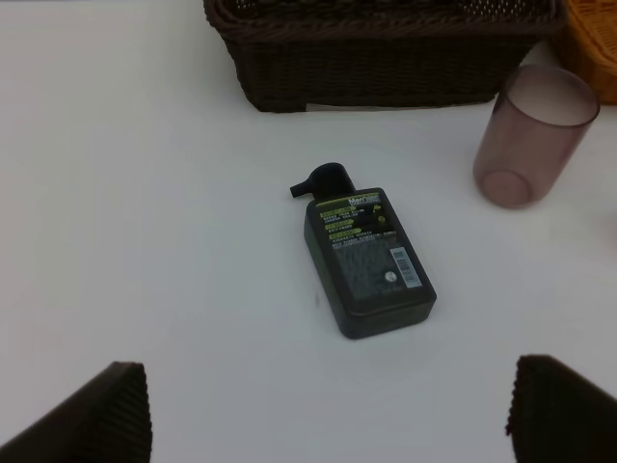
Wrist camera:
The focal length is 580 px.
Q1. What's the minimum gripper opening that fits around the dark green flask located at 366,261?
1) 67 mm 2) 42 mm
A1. 1

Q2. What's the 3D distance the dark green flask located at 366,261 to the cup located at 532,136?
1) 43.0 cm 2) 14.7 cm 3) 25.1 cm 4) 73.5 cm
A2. 2

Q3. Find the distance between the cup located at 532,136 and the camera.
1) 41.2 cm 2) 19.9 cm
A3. 1

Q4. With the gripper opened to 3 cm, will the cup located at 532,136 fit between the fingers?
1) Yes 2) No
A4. 2

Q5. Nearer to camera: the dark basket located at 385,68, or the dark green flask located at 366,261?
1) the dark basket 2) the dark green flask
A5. 2

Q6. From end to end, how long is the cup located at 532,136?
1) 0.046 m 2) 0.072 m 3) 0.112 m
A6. 3

